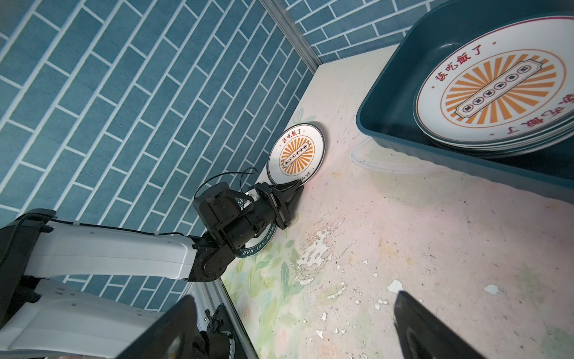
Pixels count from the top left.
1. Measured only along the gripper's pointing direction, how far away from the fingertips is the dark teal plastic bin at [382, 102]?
34.3cm
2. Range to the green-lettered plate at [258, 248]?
50.4cm
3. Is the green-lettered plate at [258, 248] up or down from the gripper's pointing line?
down
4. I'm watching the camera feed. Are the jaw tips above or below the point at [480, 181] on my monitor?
below
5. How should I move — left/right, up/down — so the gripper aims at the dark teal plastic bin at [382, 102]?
right by 17.5cm and up by 5.0cm
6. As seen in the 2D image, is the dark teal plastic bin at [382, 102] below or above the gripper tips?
above
